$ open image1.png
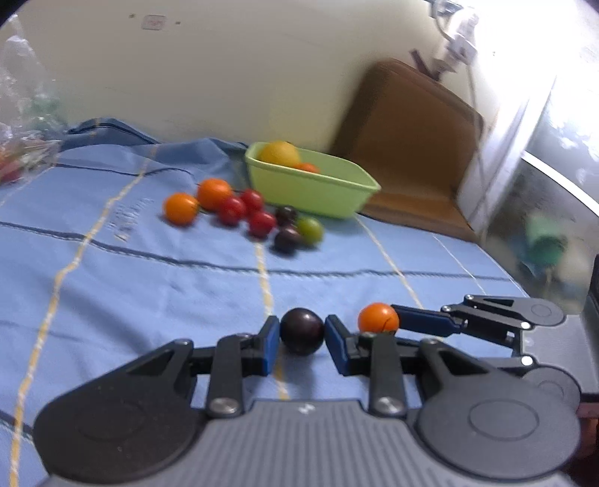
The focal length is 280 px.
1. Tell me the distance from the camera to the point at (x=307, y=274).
Around 245 millimetres
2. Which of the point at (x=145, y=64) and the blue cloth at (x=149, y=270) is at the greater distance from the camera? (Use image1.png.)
The point at (x=145, y=64)
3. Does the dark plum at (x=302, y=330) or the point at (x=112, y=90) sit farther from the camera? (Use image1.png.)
The point at (x=112, y=90)
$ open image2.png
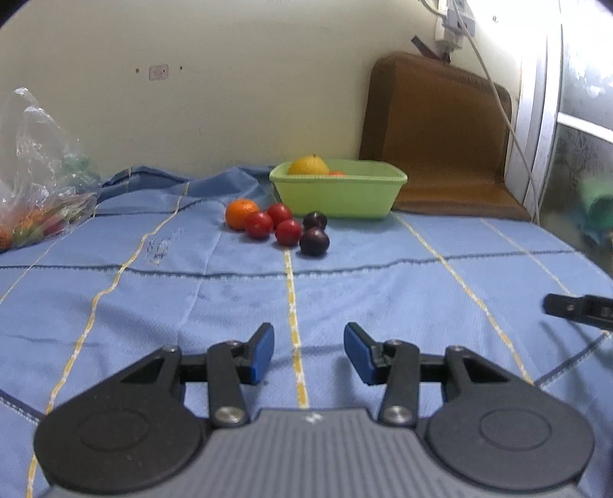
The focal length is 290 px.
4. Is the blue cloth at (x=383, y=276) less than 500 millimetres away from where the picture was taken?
Yes
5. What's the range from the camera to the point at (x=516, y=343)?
Around 171 millimetres
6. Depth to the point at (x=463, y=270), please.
Around 257 millimetres
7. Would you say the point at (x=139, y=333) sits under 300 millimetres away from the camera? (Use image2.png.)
Yes
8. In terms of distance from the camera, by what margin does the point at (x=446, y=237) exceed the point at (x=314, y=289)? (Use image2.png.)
Around 108 millimetres
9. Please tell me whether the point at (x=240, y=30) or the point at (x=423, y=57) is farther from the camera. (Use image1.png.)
The point at (x=423, y=57)
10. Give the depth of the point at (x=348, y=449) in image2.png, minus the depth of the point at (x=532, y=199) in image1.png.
-446 millimetres
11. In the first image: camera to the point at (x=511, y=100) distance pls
Around 466 millimetres
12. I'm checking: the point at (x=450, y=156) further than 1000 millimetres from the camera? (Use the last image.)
No
